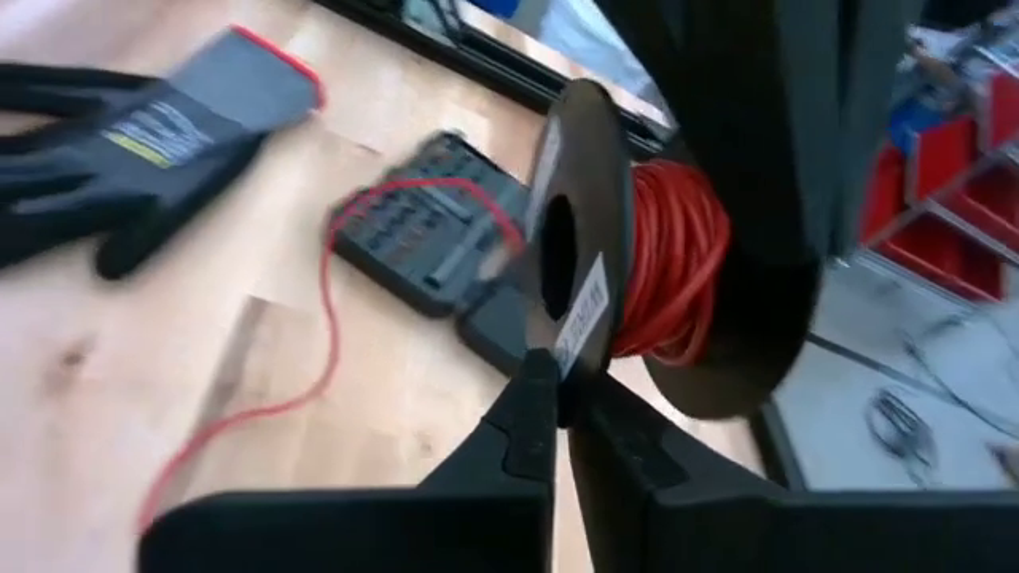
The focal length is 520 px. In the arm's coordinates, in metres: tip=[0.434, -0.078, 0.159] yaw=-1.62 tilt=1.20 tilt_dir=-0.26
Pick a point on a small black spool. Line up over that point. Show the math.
Small black spool: at (561, 239)
Spot straight below the gripper: (562, 377)
Gap right in the image ≈ -0.007 m
Gap up in the image ≈ 0.027 m
Image right, in the arm's axes = (cos(yaw), sin(yaw)) = (cos(-1.62), sin(-1.62)) = (-0.049, -0.999)
Image up, in the arm's axes = (-sin(yaw), cos(yaw)) = (0.999, -0.049)
Move = gap right × image right + gap up × image up = -0.007 × (-0.049, -0.999) + 0.027 × (0.999, -0.049) = (0.027, 0.006) m
Goal = tip + move = (0.434, -0.078) + (0.027, 0.006) = (0.461, -0.072) m
Length of the move = √(0.027² + 0.006²) = 0.028 m
Lined up already (within 0.02 m)? 0.028 ≥ 0.02, so no
